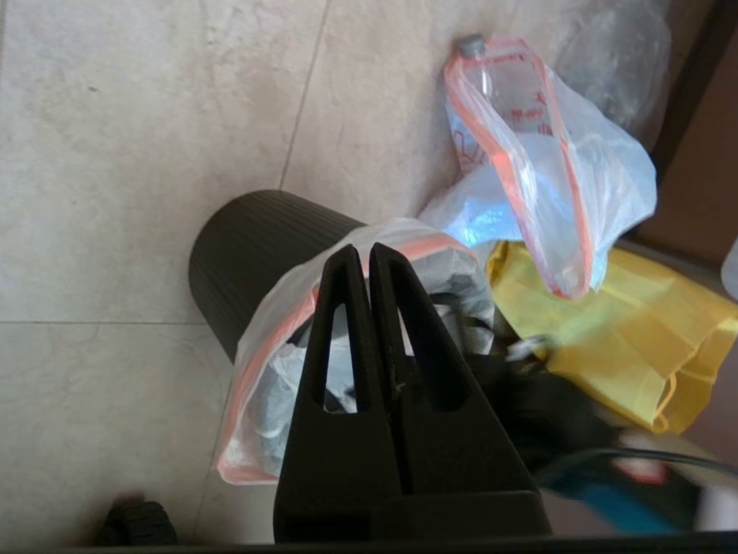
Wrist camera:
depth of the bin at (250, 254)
48.3 centimeters

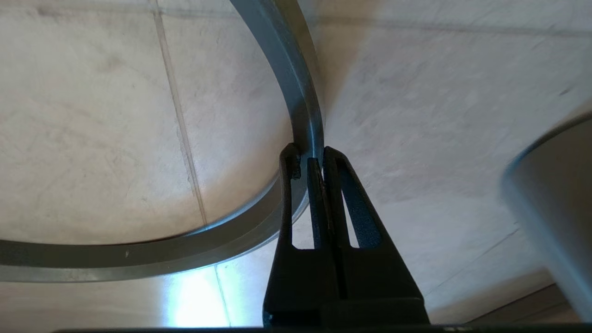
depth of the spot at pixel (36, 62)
10.1 centimeters

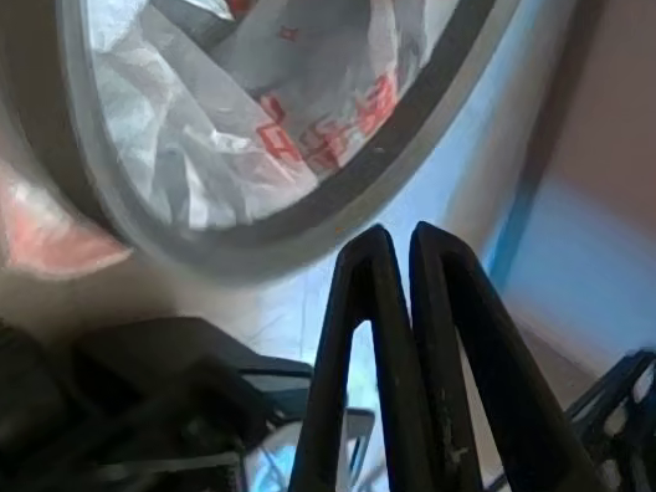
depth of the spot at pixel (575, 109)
129.2 centimeters

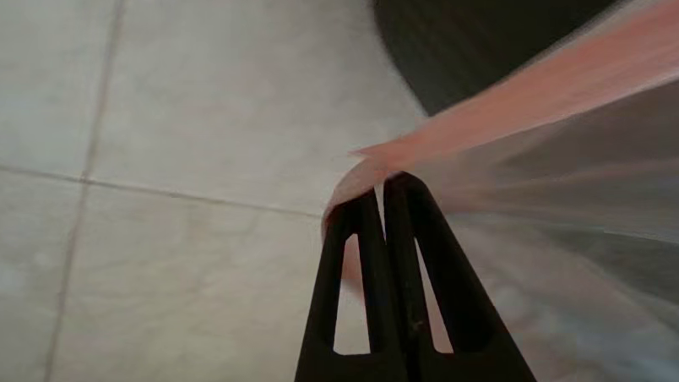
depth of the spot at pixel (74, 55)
29.2 centimeters

